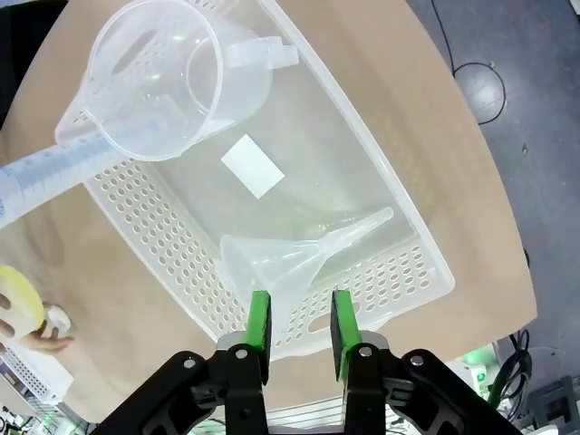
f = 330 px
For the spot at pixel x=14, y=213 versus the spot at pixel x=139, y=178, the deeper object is the spot at pixel x=139, y=178.
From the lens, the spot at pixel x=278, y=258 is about 31.1 cm away.
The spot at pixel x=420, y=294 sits 22.9 cm from the camera.
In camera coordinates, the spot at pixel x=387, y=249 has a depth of 29.6 cm.
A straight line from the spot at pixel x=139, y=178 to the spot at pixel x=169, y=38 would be 13.5 cm long.
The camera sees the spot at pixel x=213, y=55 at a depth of 25.2 cm.
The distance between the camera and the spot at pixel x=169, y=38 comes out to 23.3 cm.
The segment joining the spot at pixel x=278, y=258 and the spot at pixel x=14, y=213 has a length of 22.8 cm.
